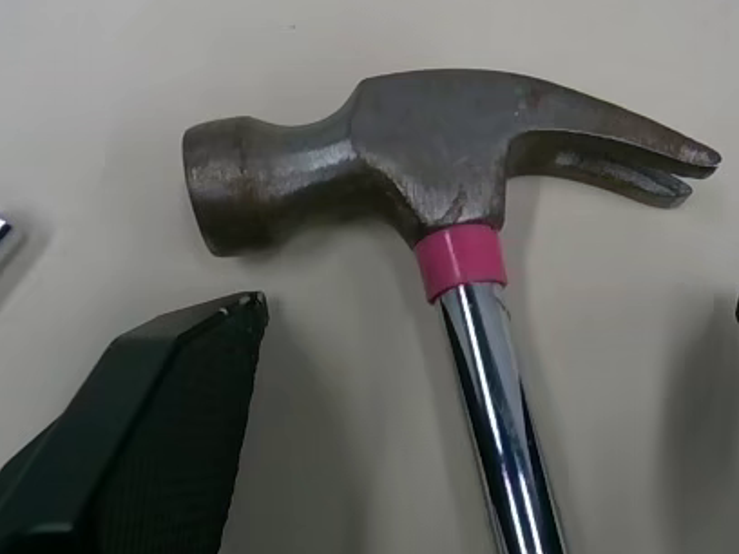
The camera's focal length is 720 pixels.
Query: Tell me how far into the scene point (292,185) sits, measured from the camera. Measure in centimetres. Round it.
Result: 10
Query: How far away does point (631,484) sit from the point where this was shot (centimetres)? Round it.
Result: 10
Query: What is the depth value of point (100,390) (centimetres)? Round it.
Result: 7
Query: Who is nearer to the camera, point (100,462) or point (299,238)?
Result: point (100,462)
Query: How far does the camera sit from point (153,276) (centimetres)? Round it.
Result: 11
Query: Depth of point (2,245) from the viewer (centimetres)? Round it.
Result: 11
